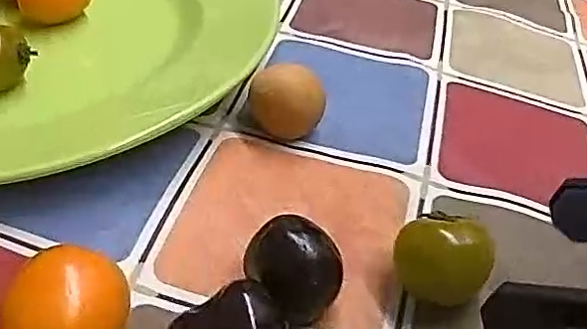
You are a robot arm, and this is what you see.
[request] Moving the orange fruit located at x=64, y=301 which way, right or left, would make it more off-centre in the picture?
[reply] left
[request] If someone pokes the left side of the orange fruit located at x=64, y=301 from the camera's perspective, does it slide closer or farther with respect to the tan fruit located at x=288, y=102?
[reply] closer
[request] To drag a cursor across this photo from the tan fruit located at x=288, y=102 to the green persimmon, which way would you move the mouse, left or right?
[reply] right
[request] Which of the green persimmon or the tan fruit located at x=288, y=102 survives longer if the picture is cropped downward from its top?
[reply] the green persimmon
[request] After flipping this image so top swaps with bottom, is the green persimmon on the right or left?
[reply] right
[request] Which side edge, left or right, would the green plate located at x=158, y=56 leave the frame through if it took the longest horizontal path out?
[reply] right
